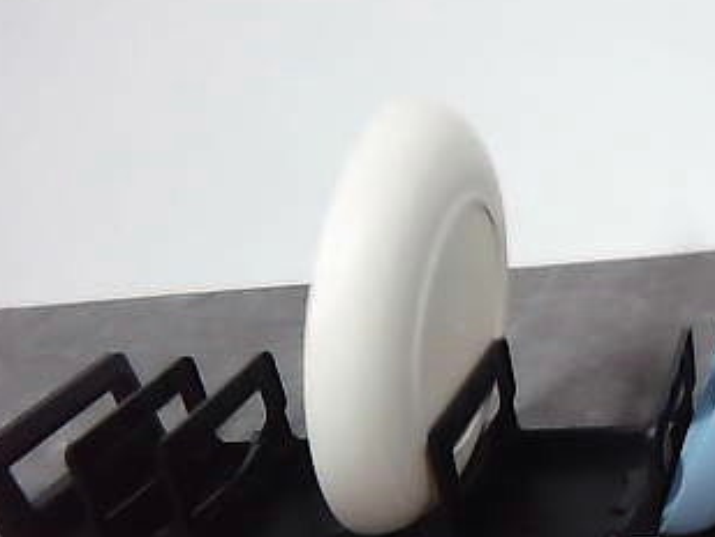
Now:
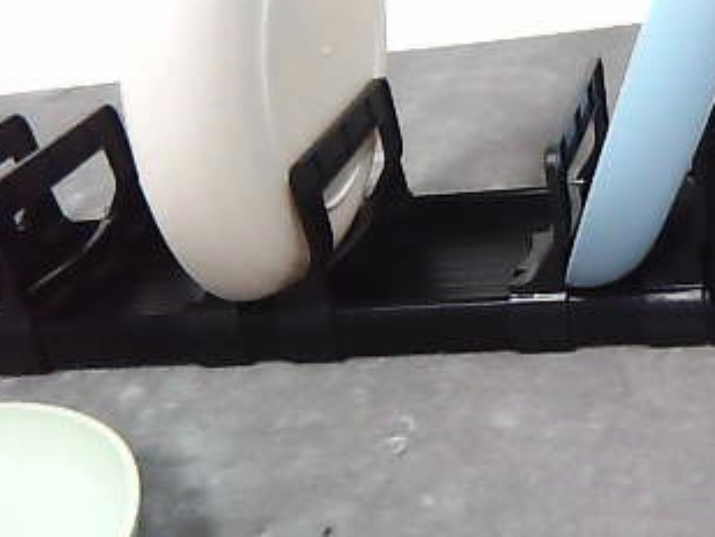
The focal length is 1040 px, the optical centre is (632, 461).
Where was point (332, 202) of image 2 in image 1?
[457, 447]
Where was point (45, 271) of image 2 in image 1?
[204, 497]
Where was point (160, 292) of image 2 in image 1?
[300, 509]
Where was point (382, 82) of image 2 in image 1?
[502, 342]
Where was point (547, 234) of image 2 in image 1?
[640, 474]
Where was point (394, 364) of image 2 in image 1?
out of view
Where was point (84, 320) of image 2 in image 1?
out of view
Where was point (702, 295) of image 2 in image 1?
out of view
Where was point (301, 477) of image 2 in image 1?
out of view
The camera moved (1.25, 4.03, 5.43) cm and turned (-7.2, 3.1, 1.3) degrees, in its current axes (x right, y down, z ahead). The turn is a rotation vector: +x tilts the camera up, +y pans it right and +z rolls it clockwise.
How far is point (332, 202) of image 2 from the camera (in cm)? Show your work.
Same point in image 1: (457, 447)
Lens distortion: small
Corrected for the turn = (457, 447) rotated by (7.2, -3.1, -1.3) degrees = (395, 319)
Parallax in y = 319 - 202 = 117 px
Pixels from centre = 319 - 461 = -142 px
Depth = (focal length * move down - pixels from centre * move ahead) / parallax = (1040 * 4.03 - (-142) * 5.43) / 117 = (4191.2 - (-771.06)) / 117 = 4962.26 / 117 = 42.4 cm
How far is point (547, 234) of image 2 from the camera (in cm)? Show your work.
Same point in image 1: (640, 474)
Lens distortion: small
Corrected for the turn = (640, 474) rotated by (7.2, -3.1, -1.3) degrees = (582, 343)
Parallax in y = 343 - 234 = 109 px
Pixels from centre = 343 - 461 = -118 px
Depth = (focal length * move down - pixels from centre * move ahead) / parallax = (1040 * 4.03 - (-118) * 5.43) / 109 = (4191.2 - (-640.74)) / 109 = 4831.94 / 109 = 44.3 cm
